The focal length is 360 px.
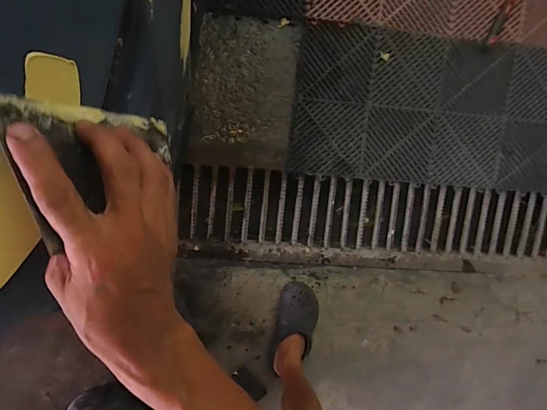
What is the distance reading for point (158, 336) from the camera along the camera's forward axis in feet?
0.80

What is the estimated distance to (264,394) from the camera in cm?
107.4

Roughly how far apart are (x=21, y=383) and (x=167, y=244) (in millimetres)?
1050

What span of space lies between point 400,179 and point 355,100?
261 mm

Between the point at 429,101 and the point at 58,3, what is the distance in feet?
3.46

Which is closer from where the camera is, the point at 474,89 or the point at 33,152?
the point at 33,152

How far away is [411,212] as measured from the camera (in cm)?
111.6

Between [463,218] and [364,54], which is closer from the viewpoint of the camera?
[364,54]

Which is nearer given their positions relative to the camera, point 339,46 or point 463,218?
point 339,46

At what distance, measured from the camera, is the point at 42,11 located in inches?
8.07

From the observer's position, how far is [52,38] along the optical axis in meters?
0.21

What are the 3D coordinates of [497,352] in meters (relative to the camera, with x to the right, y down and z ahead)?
(0.667, 0.446, 1.146)

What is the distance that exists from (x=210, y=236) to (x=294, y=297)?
0.956 ft

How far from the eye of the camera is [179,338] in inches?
10.00

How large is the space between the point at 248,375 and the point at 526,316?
2.866 ft

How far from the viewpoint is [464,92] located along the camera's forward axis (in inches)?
43.20

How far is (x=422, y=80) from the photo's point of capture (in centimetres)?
107.6

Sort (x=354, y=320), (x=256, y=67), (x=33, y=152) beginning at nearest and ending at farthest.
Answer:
(x=33, y=152)
(x=256, y=67)
(x=354, y=320)

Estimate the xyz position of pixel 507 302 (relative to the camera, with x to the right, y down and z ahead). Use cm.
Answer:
(71.4, 30.4, 118.1)

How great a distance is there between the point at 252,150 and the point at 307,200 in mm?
212

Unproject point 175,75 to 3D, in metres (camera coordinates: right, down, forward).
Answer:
(-0.117, -0.153, 0.427)

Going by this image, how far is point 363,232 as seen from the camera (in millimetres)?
1100

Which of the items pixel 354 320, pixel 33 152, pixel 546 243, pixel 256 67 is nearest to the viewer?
pixel 33 152
